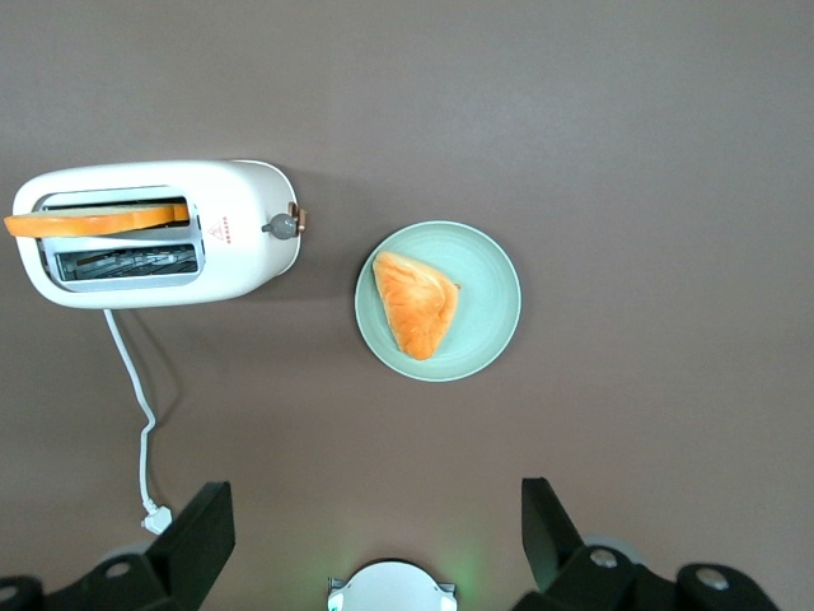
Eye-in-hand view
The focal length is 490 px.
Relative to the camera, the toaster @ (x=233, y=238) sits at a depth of 437 millimetres.
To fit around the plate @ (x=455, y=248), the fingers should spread 200 millimetres.
